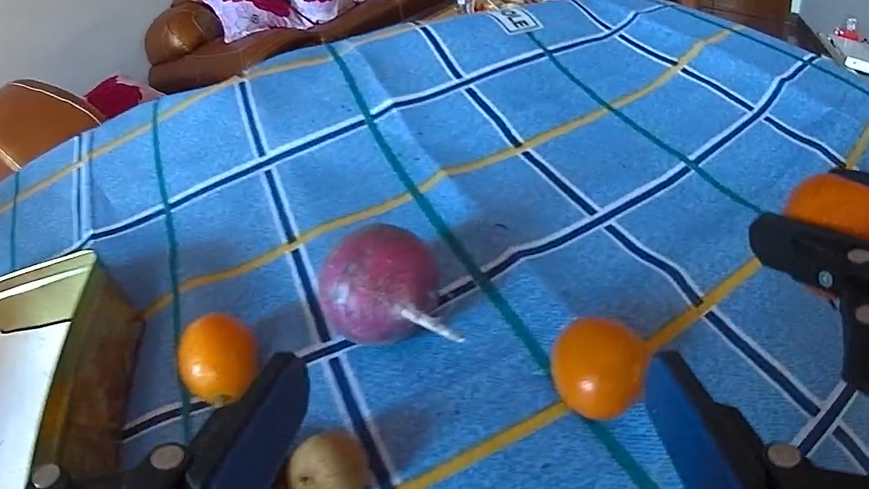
Question: If someone pokes the left side of the pale small fruit at (326, 472) from the camera's perspective, does it slide closer or farther with respect to the orange at (598, 363)?
Answer: closer

Question: For a narrow frame that holds only half the photo, right or left, which half should go in so the part of the gold tin tray at (70, 288) is included?
Answer: left

Question: A lid slides in horizontally and hides the orange at (598, 363) only after hiding the purple round fruit at (378, 281). From which side of the image does it enter: right or left?
Answer: left

Question: Cutting away the image from the top down, is the pale small fruit at (326, 472) gone before the orange at (598, 363)?
Answer: no

